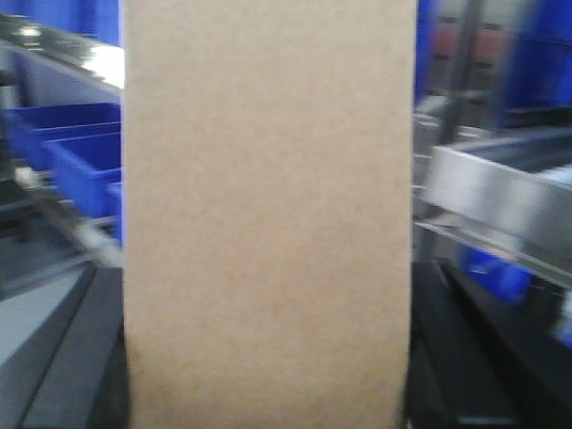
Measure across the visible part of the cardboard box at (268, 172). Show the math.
Physical span ≈ 4.8 cm
Edges: (124, 172), (410, 172)
Apparent span = 410 − 124 = 286 px
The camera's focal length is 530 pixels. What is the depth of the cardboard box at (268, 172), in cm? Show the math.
Depth = focal length × physical span ÷ apparent span = 530 × 4.8 ÷ 286 = 8.9 cm
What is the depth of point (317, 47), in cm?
8.6
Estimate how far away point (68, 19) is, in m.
1.279
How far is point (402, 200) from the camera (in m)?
0.089
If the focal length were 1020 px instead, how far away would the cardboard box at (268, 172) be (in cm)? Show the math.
Depth = focal length × physical span ÷ apparent span = 1020 × 4.8 ÷ 286 = 17.1 cm
